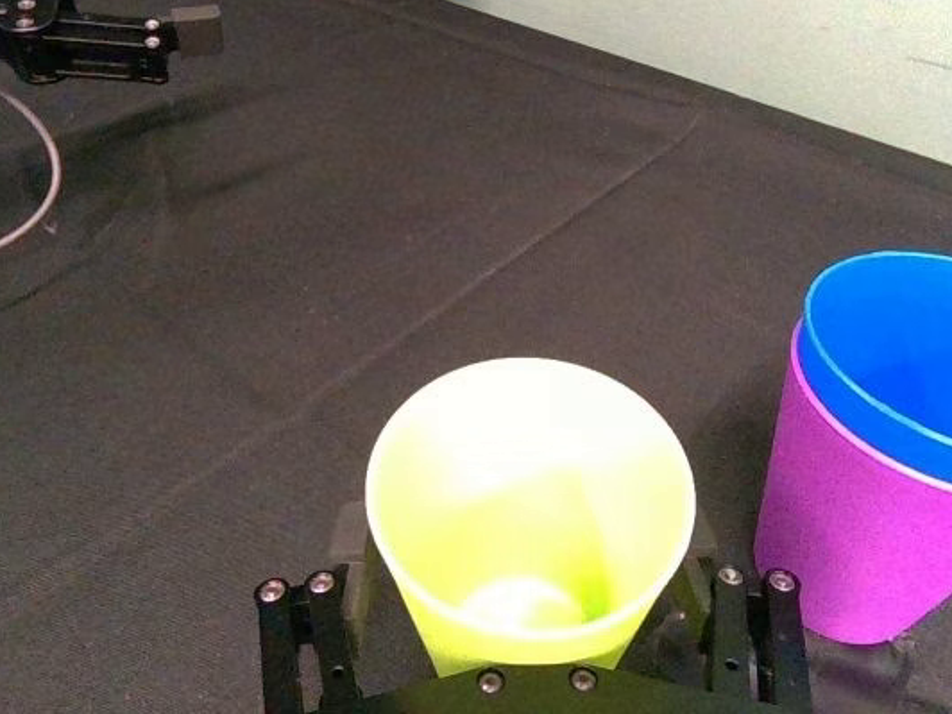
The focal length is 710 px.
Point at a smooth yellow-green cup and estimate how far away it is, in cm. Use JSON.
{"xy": [532, 485], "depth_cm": 17.4}
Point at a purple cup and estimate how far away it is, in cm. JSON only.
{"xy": [883, 539], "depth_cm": 15.3}
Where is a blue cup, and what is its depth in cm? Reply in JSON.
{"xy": [918, 346], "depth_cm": 18.4}
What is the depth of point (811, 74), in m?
0.663
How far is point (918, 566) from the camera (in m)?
0.155
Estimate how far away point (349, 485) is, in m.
0.234
